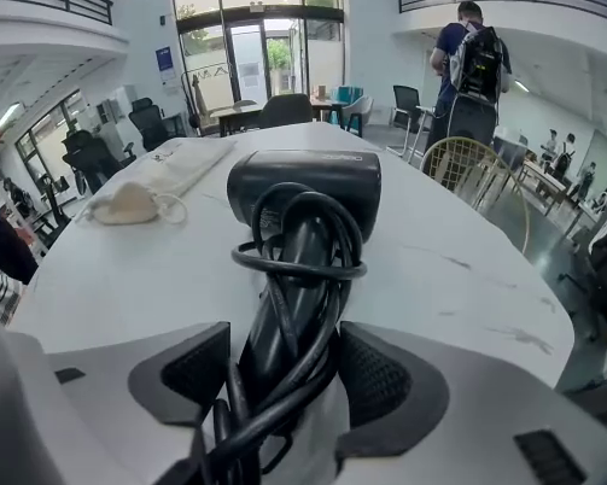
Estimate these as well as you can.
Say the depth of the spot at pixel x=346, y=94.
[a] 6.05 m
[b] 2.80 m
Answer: b
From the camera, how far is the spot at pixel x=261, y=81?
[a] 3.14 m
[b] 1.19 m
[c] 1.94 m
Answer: a
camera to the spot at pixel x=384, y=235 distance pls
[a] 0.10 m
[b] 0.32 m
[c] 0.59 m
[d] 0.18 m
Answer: d
